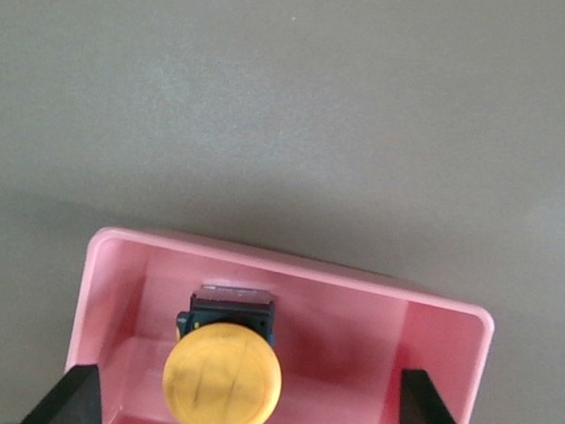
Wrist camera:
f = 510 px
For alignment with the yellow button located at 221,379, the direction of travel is left.
